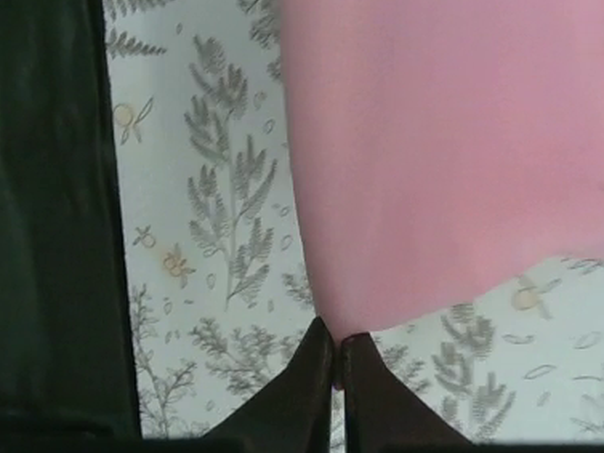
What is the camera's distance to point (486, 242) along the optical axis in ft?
0.789

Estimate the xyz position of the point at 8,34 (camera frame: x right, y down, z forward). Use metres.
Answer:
(-0.112, -0.074, 0.251)

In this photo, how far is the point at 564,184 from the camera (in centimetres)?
23.0

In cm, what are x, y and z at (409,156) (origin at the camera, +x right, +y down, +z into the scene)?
(4.0, -2.6, 23.4)

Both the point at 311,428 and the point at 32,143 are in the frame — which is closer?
the point at 311,428

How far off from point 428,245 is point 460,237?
1.3cm

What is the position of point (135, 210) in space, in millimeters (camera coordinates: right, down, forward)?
(-68, -6, 265)

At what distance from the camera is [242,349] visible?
277 millimetres

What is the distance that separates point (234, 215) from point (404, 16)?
10.1cm

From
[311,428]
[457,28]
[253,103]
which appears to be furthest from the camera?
[253,103]

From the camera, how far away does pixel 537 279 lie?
9.88 inches

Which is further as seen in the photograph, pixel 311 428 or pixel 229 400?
pixel 229 400

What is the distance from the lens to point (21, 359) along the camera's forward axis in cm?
29.2

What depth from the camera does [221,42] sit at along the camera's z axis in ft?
0.794

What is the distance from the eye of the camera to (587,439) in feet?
0.880

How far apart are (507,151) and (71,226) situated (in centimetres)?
17.9

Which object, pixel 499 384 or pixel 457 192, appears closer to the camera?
pixel 457 192

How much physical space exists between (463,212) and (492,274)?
0.029 metres

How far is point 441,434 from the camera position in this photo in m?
0.081

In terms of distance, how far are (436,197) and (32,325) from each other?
18.6 centimetres

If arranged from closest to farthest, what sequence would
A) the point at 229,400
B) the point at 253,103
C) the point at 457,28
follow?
1. the point at 457,28
2. the point at 253,103
3. the point at 229,400

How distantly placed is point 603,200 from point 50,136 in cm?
21.8

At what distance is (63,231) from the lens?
0.271 m
